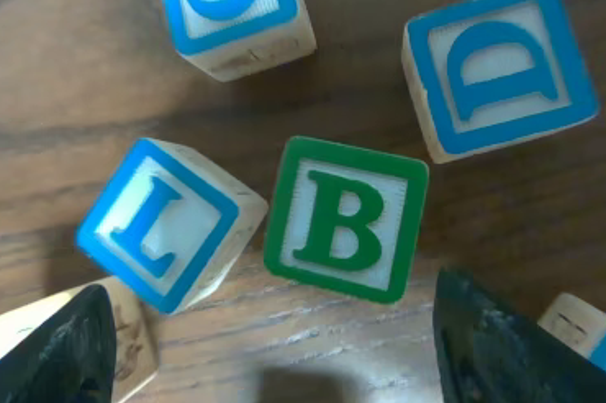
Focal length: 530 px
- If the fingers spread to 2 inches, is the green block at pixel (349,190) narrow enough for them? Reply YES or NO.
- YES
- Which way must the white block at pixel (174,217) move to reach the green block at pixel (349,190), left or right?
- right
